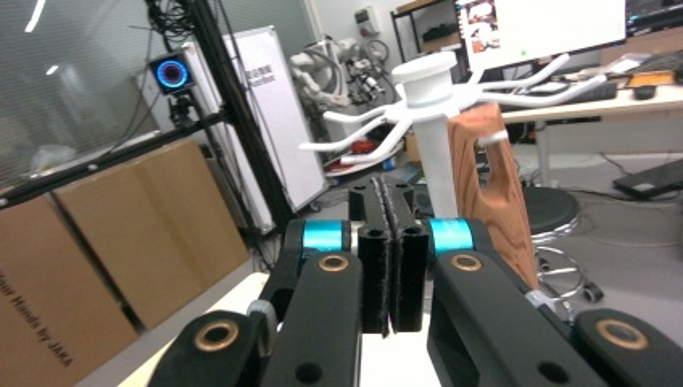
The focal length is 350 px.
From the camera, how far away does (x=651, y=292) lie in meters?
1.208

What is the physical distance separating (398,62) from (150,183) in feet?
7.615

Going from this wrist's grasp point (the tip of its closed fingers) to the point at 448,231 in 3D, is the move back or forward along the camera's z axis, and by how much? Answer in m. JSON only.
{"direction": "back", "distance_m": 0.024}

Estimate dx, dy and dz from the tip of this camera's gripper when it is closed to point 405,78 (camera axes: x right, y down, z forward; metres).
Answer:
(0.015, -0.050, 0.022)

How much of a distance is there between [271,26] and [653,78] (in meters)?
2.094

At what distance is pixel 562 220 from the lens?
1.052m

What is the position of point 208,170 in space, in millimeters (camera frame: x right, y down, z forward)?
(-836, -140, 2193)

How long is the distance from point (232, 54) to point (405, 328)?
5.522 feet

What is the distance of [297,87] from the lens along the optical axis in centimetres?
279.3

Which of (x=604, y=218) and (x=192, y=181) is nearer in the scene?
(x=604, y=218)

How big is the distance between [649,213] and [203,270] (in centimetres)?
234.9

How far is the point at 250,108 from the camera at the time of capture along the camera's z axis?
4.948 ft

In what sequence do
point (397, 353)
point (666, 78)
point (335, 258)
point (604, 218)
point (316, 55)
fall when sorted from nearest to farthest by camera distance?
1. point (335, 258)
2. point (397, 353)
3. point (666, 78)
4. point (604, 218)
5. point (316, 55)

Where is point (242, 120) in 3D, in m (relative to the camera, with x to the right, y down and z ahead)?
(-0.426, -0.309, 1.497)

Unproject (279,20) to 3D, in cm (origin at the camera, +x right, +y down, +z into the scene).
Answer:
(-55.6, -153.4, 310.5)

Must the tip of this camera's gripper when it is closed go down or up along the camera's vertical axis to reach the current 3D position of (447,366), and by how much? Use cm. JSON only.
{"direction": "down", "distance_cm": 3.0}

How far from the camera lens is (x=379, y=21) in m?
3.129

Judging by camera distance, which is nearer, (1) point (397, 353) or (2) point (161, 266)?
(1) point (397, 353)

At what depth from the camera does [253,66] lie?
229.0 cm

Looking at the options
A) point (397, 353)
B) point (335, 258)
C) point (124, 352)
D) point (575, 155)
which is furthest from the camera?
point (575, 155)

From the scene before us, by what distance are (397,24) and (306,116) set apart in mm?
1134

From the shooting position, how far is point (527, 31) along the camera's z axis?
144.4 cm

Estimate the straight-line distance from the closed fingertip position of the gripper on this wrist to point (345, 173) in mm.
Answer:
2888

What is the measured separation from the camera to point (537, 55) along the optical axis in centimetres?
146.7

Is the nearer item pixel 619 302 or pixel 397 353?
pixel 397 353

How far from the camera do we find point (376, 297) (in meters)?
0.086

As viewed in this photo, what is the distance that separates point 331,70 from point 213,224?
5.205 feet
